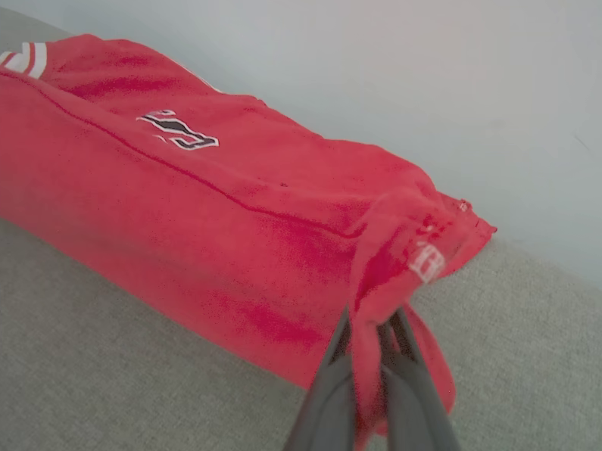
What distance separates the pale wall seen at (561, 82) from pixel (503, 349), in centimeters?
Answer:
I'd say 23.7 centimeters.
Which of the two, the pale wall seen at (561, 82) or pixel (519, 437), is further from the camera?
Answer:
Looks like the pale wall seen at (561, 82).
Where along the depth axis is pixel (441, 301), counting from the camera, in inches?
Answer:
9.4 inches.
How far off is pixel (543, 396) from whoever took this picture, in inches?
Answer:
7.9 inches from the camera.
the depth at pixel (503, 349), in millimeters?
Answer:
Pixel (503, 349) sits about 219 millimeters away.
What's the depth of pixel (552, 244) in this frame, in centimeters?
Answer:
39.9 centimeters or so.
